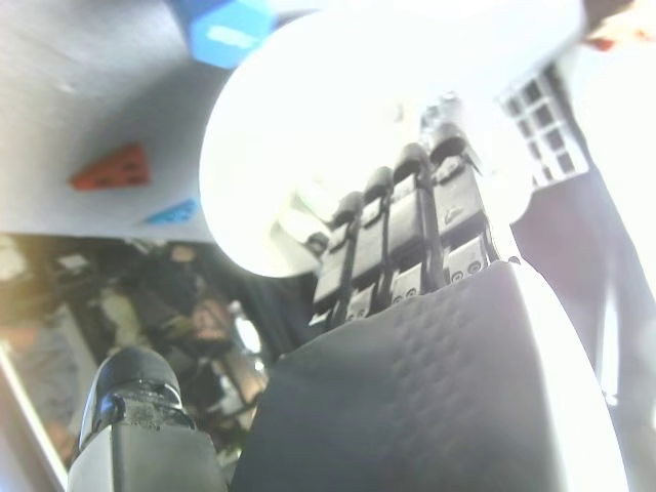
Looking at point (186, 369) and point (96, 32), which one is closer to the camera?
point (96, 32)

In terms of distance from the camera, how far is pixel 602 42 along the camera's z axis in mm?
274

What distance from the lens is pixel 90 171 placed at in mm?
216

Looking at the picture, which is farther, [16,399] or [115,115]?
[16,399]

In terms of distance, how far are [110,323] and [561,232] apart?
2248mm

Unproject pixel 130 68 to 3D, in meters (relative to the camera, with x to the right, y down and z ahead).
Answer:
(-0.104, -0.092, 0.158)

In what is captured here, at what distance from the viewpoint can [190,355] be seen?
198.0 cm

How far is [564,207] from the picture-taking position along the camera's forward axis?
0.65 m

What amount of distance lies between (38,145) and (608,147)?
0.66 m

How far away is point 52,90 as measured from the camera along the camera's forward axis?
0.15m

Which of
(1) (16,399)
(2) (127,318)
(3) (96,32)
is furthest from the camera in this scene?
(2) (127,318)

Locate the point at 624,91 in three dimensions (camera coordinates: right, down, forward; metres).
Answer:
(0.367, -0.229, 0.444)

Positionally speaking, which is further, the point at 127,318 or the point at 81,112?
the point at 127,318

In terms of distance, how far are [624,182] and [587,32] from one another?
1.115ft

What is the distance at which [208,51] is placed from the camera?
0.12m

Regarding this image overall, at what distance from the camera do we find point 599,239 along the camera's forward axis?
61.8 cm

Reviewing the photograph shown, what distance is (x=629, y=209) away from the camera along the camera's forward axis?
526mm

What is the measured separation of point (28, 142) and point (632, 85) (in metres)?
0.62

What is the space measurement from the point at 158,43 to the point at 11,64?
2.21 inches

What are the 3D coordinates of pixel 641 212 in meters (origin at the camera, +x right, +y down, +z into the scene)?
(0.444, -0.075, 0.510)

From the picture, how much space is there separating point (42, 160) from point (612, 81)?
2.044ft

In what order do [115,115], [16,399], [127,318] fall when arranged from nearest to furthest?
[115,115], [16,399], [127,318]

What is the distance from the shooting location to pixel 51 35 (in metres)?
0.12
